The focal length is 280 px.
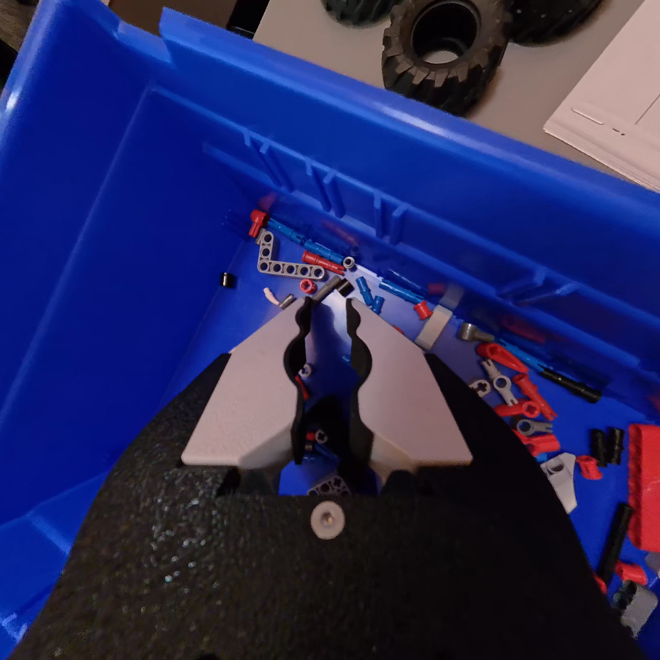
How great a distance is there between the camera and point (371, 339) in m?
0.103

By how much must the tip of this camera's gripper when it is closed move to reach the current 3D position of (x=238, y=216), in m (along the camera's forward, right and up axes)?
(0.000, -0.050, 0.048)

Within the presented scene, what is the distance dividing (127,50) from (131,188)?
0.040 meters

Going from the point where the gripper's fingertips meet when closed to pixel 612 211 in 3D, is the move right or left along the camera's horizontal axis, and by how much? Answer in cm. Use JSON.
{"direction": "right", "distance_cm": 4.7}

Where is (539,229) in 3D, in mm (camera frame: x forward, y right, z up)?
(58, 44, 21)

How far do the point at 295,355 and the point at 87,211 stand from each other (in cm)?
8.8

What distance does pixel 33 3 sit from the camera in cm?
110.3

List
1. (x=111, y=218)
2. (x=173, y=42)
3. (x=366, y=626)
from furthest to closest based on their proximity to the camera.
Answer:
(x=111, y=218)
(x=173, y=42)
(x=366, y=626)

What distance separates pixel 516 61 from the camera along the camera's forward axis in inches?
5.48

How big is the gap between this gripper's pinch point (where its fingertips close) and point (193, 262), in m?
0.075

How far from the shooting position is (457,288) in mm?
106

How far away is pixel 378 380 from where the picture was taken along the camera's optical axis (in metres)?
0.085

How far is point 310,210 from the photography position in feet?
0.373

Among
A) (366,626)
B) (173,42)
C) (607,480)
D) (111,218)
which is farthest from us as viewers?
(607,480)

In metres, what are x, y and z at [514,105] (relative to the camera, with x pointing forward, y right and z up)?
(0.139, 0.093, 0.113)

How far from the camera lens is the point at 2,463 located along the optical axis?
0.378ft

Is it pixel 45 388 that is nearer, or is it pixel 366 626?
pixel 366 626

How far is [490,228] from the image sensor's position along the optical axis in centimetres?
6.6

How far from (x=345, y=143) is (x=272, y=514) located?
8.0cm

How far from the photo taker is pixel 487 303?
104mm

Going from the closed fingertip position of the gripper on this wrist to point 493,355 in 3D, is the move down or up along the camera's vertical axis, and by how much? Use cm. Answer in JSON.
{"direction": "down", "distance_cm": 2.6}

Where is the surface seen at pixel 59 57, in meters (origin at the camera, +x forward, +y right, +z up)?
(0.073, -0.072, 0.072)

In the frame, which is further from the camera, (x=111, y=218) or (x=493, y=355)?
(x=493, y=355)

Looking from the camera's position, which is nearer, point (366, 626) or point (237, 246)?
point (366, 626)

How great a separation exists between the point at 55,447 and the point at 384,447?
16.0 centimetres

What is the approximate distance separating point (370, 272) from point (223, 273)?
8.5cm

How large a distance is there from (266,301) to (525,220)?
0.133 metres
